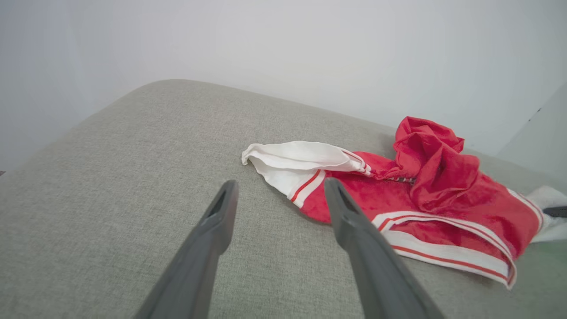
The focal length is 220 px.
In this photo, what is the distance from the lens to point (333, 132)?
355 mm

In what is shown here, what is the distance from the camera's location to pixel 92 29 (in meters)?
0.52

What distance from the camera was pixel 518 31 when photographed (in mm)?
519

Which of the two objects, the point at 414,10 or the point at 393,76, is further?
the point at 393,76

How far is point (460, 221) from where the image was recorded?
0.23m

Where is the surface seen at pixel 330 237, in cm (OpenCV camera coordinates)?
(4.8, 8.5, 21.9)

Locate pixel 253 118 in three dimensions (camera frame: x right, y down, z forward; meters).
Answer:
(-0.048, -0.056, 0.353)

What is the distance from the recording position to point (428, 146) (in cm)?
26.8

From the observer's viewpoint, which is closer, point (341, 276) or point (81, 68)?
point (341, 276)

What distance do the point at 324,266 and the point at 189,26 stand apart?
23.15 inches

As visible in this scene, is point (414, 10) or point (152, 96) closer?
point (152, 96)

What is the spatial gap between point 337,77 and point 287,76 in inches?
5.50

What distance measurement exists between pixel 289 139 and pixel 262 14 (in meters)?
0.36

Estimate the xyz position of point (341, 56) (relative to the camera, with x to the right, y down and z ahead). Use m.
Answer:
(0.152, -0.254, 0.565)

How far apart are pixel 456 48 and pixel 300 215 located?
638 mm

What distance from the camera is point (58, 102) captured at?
590 millimetres

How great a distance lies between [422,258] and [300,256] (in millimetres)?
126

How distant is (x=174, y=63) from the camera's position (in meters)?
0.58

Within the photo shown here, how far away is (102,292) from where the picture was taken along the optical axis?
15.7 cm

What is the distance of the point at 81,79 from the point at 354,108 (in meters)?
0.81

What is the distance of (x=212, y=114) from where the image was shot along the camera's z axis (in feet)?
1.14

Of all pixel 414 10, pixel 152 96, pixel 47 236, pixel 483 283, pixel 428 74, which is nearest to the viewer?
pixel 47 236

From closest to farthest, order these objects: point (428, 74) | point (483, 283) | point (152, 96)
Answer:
point (483, 283)
point (152, 96)
point (428, 74)
